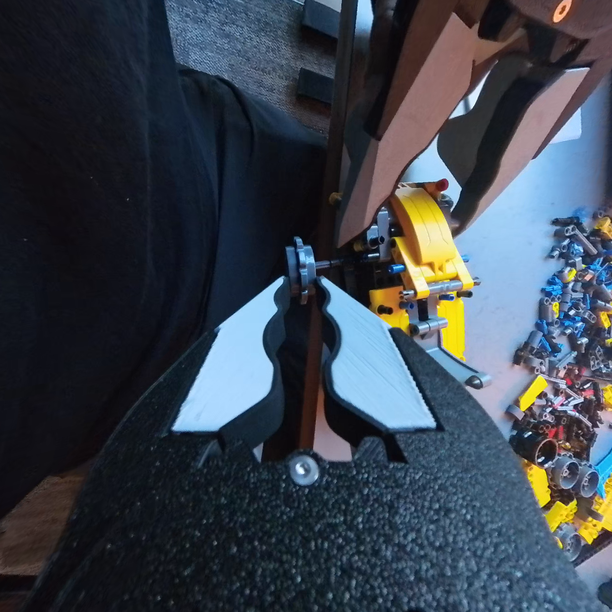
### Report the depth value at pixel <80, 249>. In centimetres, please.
About 9.8 cm.

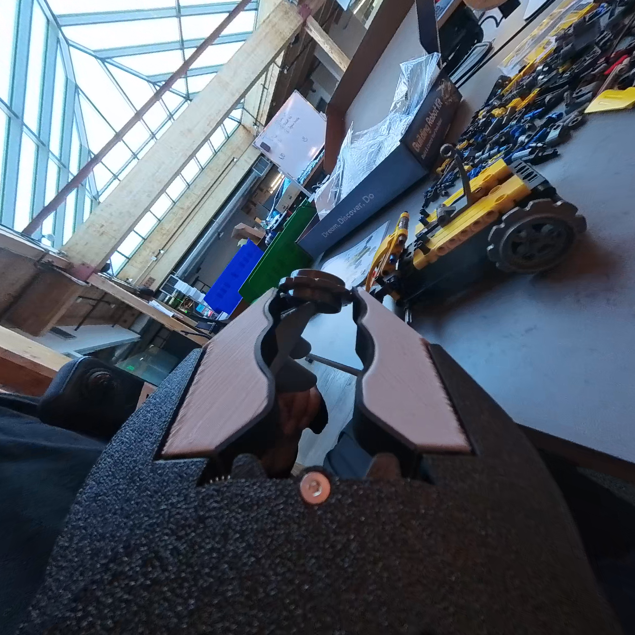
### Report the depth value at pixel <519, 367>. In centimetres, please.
About 12.8 cm.

